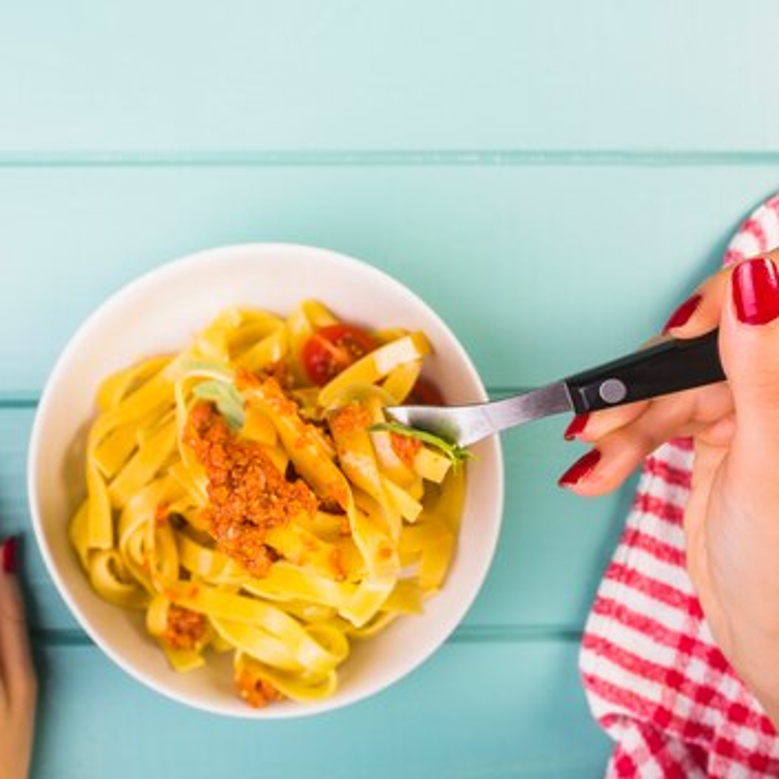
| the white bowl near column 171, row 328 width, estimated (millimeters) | 166 |
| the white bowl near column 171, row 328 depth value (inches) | 26.3 |
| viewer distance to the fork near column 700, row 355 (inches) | 22.7 |
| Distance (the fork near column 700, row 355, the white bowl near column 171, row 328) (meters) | 0.198 |
